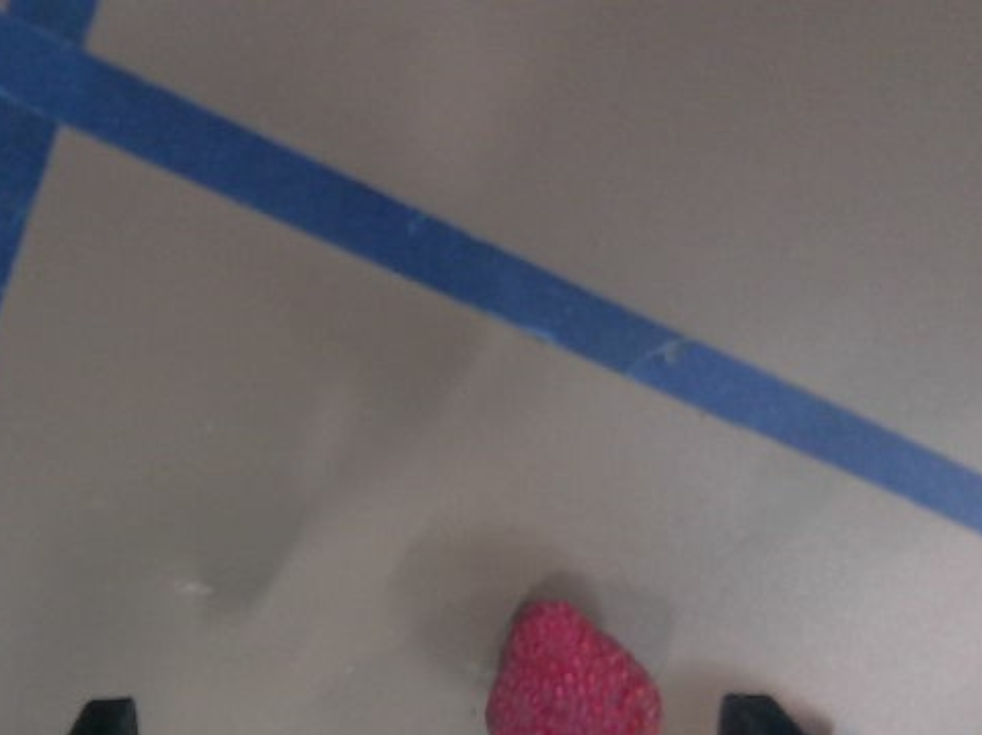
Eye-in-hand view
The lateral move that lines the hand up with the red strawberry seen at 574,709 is 2.7 centimeters to the right.
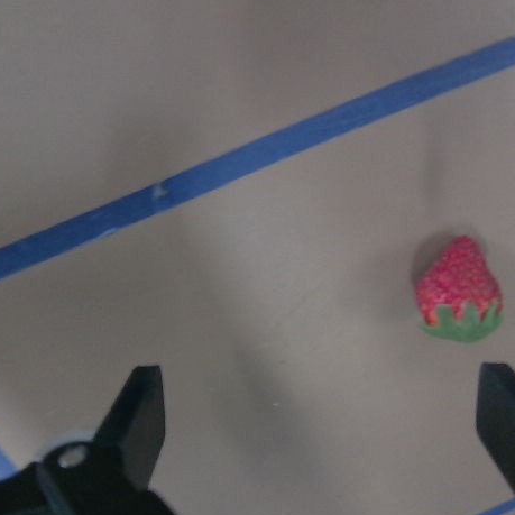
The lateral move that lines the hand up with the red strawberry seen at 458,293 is 5.0 centimeters to the right.
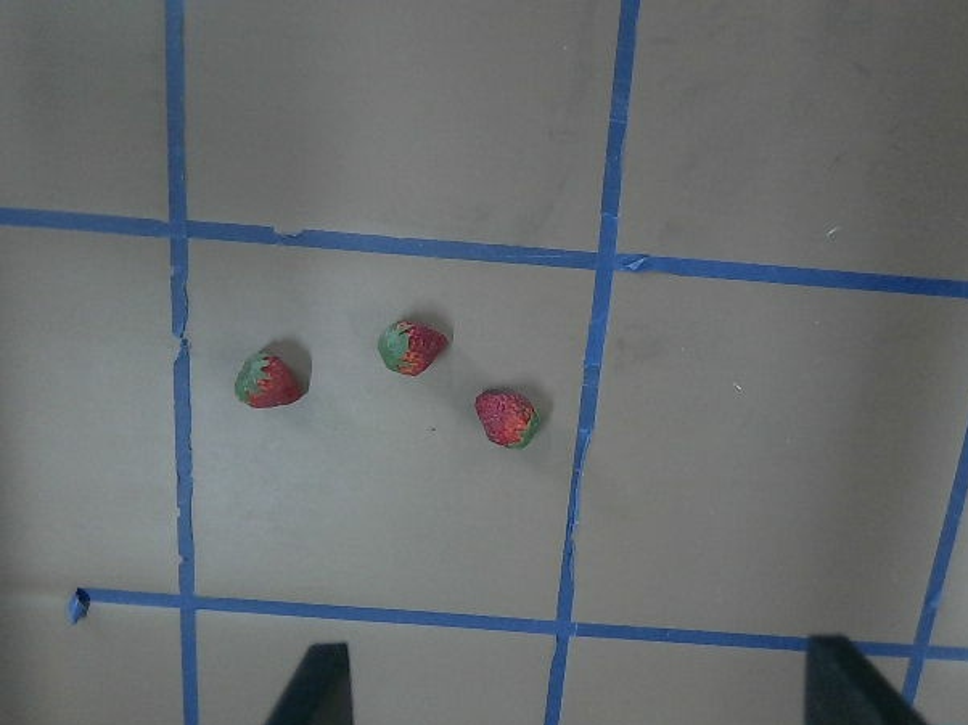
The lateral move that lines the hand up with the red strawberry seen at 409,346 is 7.4 centimeters to the left.
